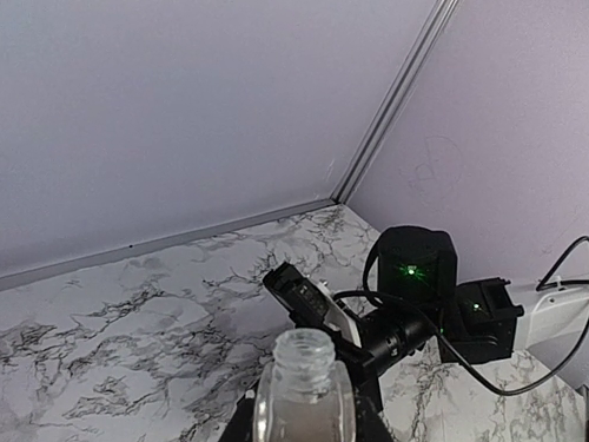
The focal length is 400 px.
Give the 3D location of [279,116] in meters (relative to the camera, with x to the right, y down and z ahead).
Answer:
(-0.023, -0.160, 0.596)

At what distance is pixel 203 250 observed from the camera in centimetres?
55.6

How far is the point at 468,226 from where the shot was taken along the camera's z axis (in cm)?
78.6

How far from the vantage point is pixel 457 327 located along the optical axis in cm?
33.3

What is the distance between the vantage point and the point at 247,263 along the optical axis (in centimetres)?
57.3

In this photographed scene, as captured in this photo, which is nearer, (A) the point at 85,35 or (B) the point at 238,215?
(A) the point at 85,35

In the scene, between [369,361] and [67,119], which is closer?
[369,361]

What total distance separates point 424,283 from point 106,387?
30.5cm

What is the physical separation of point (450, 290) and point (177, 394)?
0.904 ft

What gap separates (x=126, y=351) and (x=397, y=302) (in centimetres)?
27.0

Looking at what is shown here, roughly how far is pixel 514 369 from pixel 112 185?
2.343 feet

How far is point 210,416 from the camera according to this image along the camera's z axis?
0.348 meters

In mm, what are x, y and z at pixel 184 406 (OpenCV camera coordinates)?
(-106, 178, 346)

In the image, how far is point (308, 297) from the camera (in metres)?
0.299

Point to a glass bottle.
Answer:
(304, 419)

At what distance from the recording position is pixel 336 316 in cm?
31.6

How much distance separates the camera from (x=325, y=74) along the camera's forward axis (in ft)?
2.008
